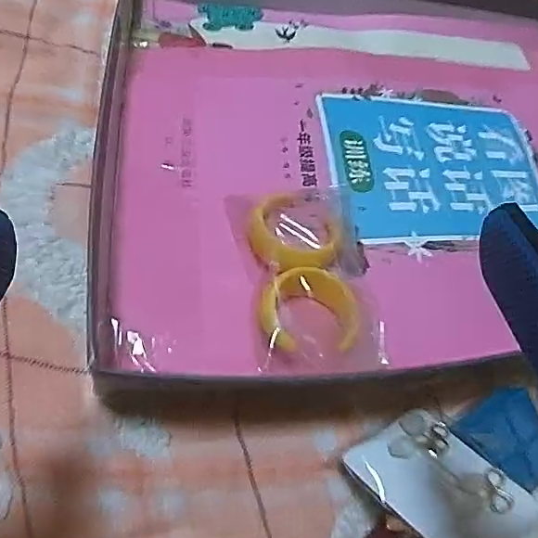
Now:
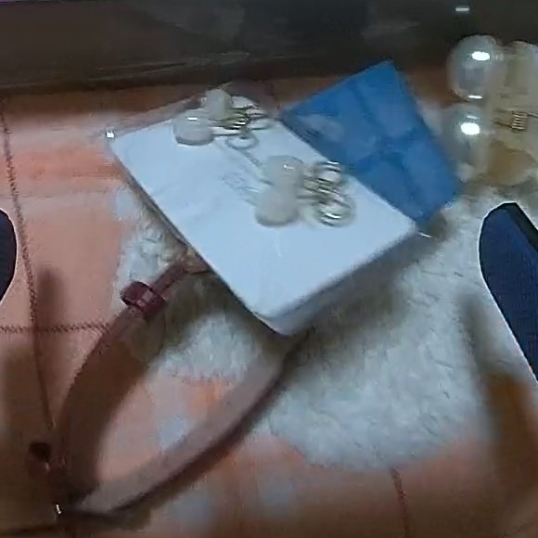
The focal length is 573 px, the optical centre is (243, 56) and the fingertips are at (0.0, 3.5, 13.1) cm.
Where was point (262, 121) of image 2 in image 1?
[447, 438]
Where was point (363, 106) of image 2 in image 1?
[508, 419]
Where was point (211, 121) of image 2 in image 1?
[413, 441]
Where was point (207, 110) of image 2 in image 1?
[406, 429]
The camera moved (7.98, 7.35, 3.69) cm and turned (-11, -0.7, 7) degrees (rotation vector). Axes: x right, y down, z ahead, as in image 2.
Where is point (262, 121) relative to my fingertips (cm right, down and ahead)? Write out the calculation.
Same point in image 1: (447, 438)
Lens distortion: too large to triangulate
Depth by eye ~ 13.7 cm
Right of the camera = (x - centre x) * depth / focal length = (262 - 243) * 13.7 / 573 = 0.5 cm
Down from the camera = (y - centre y) * depth / focal length = (121 - 56) * 13.7 / 573 = 1.6 cm
From the fingertips = (right, down, depth) - fingertips = (0.5, 1.6, 13.7) - (0.0, 3.5, 13.1) = (0.5, -1.9, 0.6) cm
Between the fingers? maybe
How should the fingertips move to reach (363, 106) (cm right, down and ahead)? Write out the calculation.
Same point in image 1: (508, 419)
Lens distortion: too large to triangulate
Depth by eye ~ 13.8 cm
Right of the camera = (x - centre x) * depth / focal length = (363 - 243) * 13.8 / 573 = 2.9 cm
Down from the camera = (y - centre y) * depth / focal length = (106 - 56) * 13.8 / 573 = 1.2 cm
From the fingertips = (right, down, depth) - fingertips = (2.9, 1.2, 13.8) - (0.0, 3.5, 13.1) = (2.9, -2.3, 0.7) cm
Between the fingers? no
